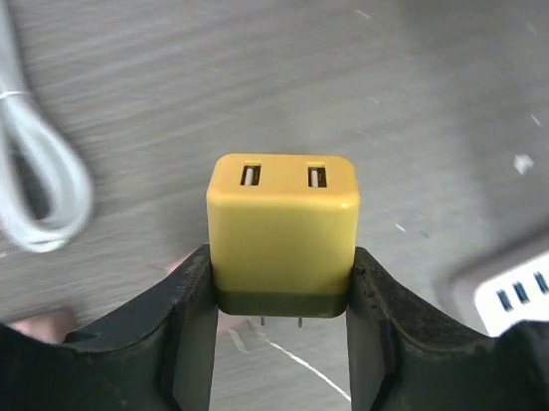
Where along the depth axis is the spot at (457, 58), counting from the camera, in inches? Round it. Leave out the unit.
10

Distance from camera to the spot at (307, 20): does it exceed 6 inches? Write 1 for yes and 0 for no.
1

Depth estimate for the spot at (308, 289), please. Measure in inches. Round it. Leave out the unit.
5

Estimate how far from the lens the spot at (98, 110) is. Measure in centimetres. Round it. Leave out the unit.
26

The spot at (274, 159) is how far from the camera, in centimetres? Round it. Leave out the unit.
12

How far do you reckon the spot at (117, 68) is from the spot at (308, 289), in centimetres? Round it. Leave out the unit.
21

